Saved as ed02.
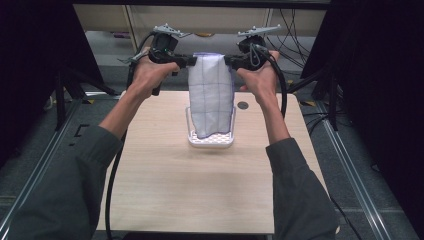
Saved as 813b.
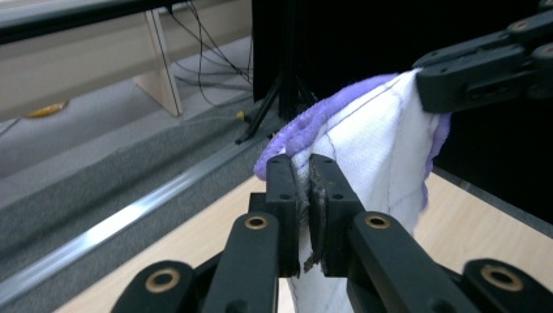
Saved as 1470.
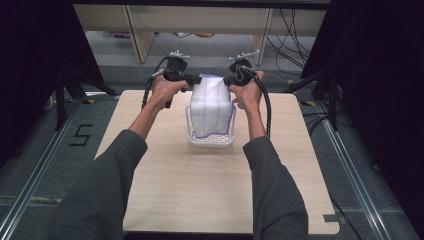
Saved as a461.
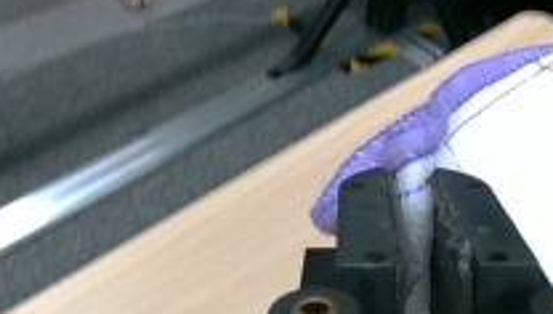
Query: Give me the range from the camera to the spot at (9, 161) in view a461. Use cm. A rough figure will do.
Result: Maybe 125cm.
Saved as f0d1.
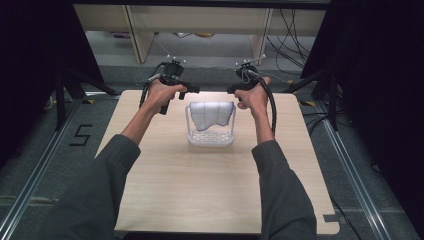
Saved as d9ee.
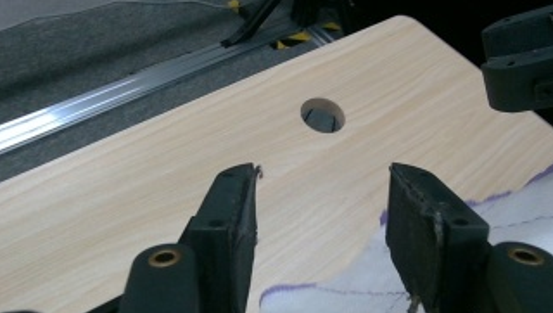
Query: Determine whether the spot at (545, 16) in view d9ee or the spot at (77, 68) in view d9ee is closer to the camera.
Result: The spot at (545, 16) in view d9ee is nearer the lens.
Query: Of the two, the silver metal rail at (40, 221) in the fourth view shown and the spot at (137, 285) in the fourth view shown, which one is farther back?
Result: That's the silver metal rail at (40, 221) in the fourth view shown.
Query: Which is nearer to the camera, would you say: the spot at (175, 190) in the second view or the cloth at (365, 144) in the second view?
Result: That's the cloth at (365, 144) in the second view.
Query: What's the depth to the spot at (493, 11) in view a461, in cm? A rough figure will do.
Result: Somewhere near 131cm.
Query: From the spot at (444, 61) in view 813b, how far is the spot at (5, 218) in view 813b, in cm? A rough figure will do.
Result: My estimate is 160cm.
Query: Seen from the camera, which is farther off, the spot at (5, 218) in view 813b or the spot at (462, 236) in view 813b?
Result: The spot at (5, 218) in view 813b, by depth.
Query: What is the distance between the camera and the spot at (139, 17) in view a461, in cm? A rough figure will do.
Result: Its depth is about 158cm.
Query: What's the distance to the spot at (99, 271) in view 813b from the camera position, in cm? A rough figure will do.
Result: 103cm.
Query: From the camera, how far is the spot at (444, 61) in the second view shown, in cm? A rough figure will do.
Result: Roughly 14cm.
